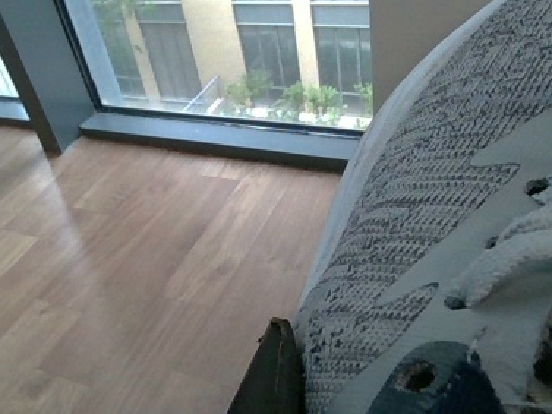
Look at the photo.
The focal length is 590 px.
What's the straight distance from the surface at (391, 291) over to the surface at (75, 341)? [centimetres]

Straight line: 93.6 centimetres.

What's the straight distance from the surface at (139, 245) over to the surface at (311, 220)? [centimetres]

Straight line: 32.7 centimetres.

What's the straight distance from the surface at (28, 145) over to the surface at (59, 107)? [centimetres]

Straight line: 16.6 centimetres.

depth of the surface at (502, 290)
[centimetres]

About 7.5 centimetres from the camera.

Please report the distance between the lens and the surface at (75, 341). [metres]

It's 0.929 metres away.

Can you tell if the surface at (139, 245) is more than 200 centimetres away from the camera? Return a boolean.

False

